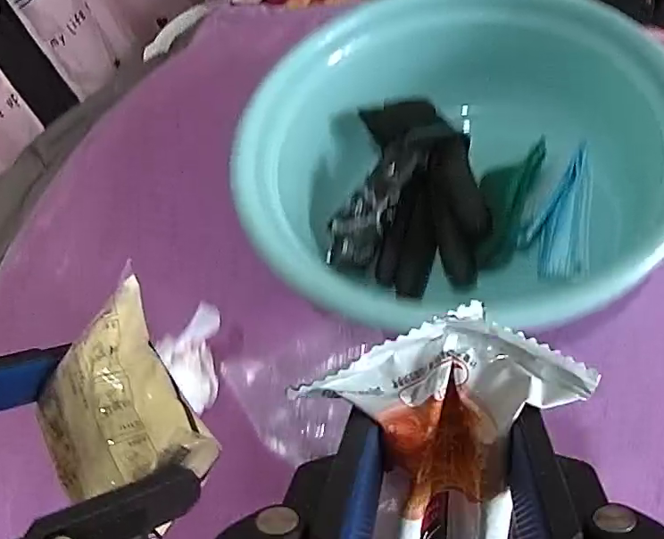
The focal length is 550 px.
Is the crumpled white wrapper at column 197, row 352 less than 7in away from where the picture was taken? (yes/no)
no
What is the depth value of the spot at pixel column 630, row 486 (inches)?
The spot at pixel column 630, row 486 sits about 9.6in away.
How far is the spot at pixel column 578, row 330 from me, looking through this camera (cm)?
Around 29.9cm.
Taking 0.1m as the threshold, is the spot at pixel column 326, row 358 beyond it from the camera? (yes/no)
yes
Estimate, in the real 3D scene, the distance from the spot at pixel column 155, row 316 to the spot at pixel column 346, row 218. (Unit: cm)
About 16.5cm, straight-line.
